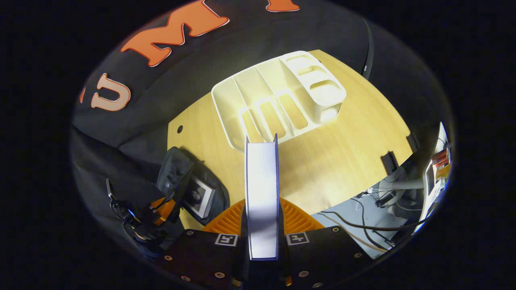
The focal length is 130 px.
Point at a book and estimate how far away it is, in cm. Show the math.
Location: (260, 152)
Edges: (245, 198), (279, 197)
Apparent size = sqrt((279 - 245)^2 + (198 - 197)^2) = 34 px
Physical size: about 3.4 cm
Depth = focal length * physical size / apparent size = 130 * 3.4 / 34 = 13.0 cm
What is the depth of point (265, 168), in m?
0.128
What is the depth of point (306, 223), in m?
0.085
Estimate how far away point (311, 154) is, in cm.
37.5
